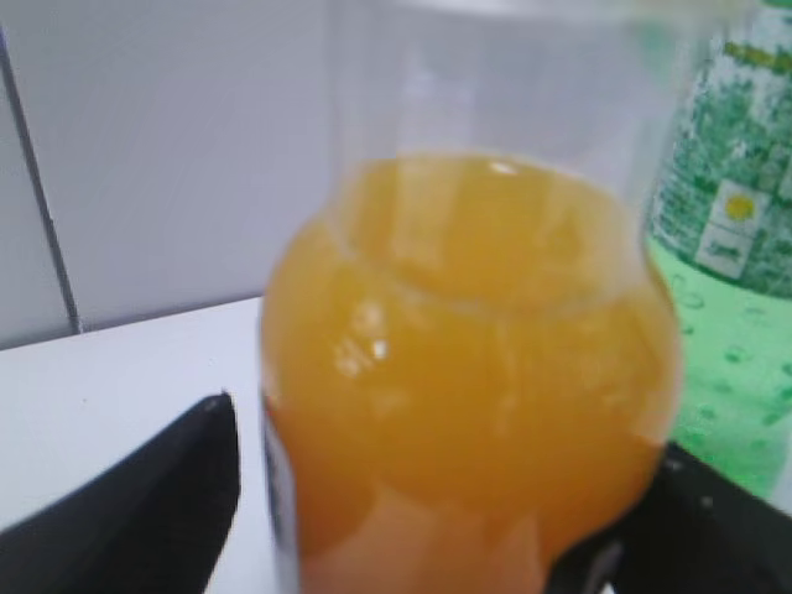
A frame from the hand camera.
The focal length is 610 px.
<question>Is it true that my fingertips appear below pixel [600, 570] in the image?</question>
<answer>No.</answer>
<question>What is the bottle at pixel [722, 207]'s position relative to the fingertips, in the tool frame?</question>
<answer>Right 0.072 m; up 0.038 m; forward 0.038 m.</answer>
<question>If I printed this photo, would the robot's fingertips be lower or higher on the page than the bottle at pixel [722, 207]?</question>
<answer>Lower.</answer>
